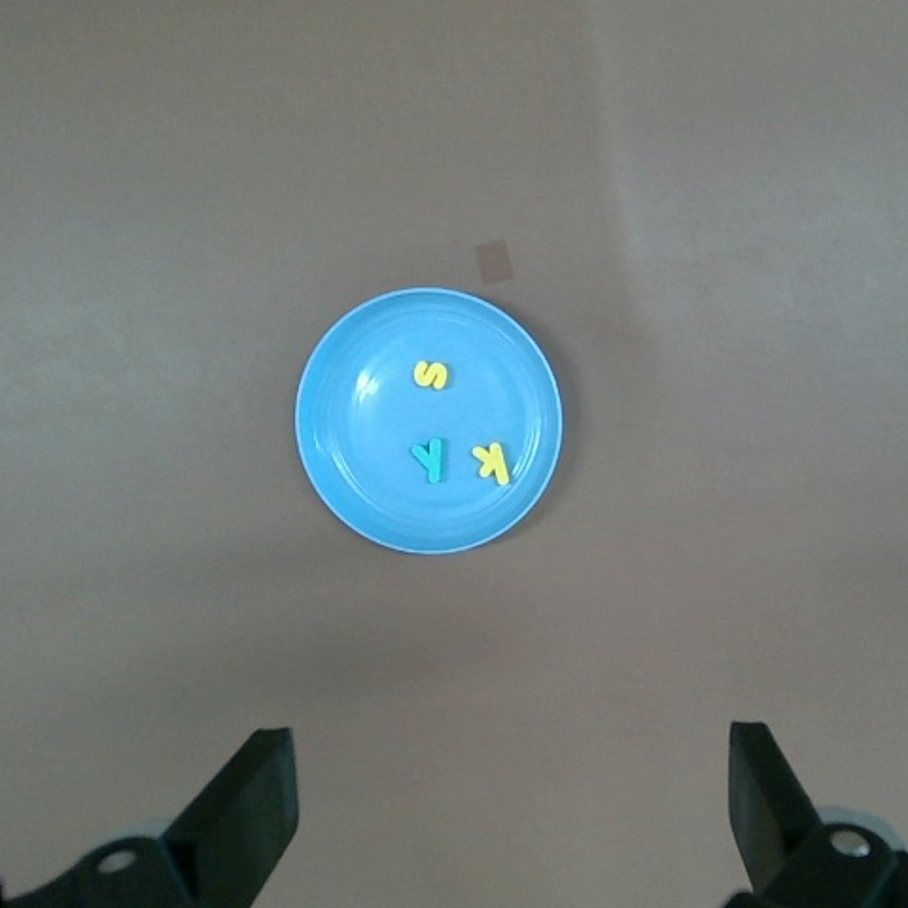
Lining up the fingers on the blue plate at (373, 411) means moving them 0.135 metres to the left and 0.066 metres up.
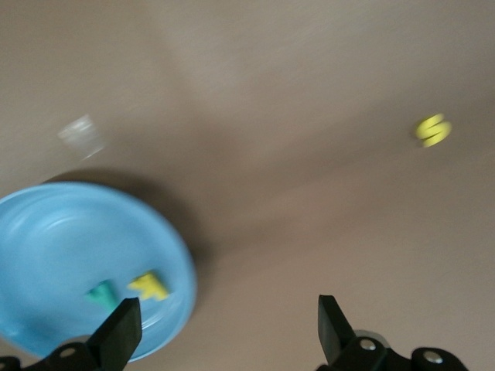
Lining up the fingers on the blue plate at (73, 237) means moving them 0.153 metres to the left and 0.007 metres up.
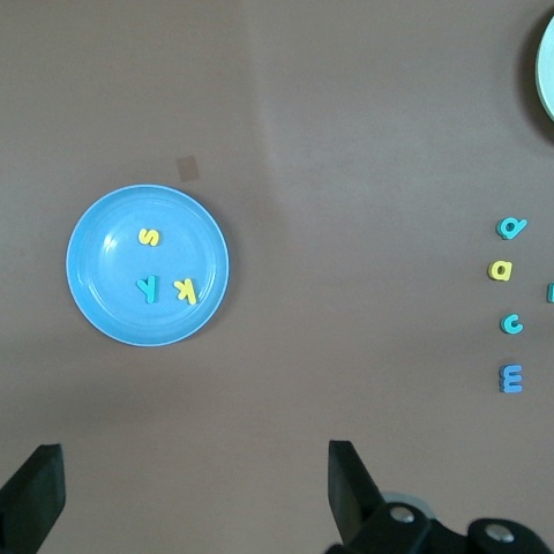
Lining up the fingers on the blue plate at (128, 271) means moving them 0.114 metres to the left and 0.040 metres up.
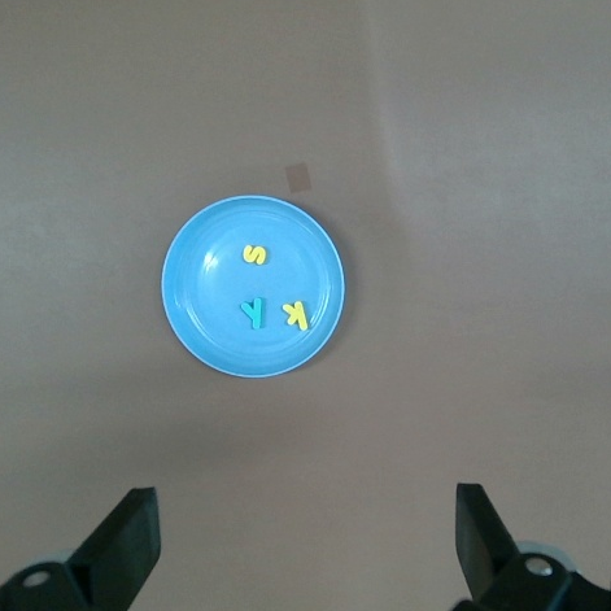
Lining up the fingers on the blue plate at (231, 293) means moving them 0.114 metres to the left and 0.040 metres up.
